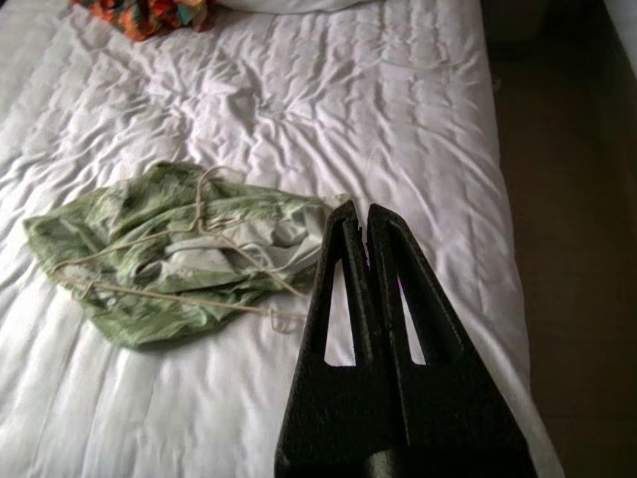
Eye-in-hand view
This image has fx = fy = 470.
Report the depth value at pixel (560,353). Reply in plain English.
About 1219 mm.
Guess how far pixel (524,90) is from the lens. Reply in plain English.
Somewhere near 1850 mm.
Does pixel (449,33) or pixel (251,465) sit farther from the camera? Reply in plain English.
Pixel (449,33) is deeper.
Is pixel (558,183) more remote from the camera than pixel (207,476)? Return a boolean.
true
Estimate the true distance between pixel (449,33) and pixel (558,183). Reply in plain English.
They're about 783 mm apart.
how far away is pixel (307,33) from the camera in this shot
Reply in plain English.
I'd estimate 1072 mm.
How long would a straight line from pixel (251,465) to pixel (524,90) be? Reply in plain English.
It's about 1779 mm.
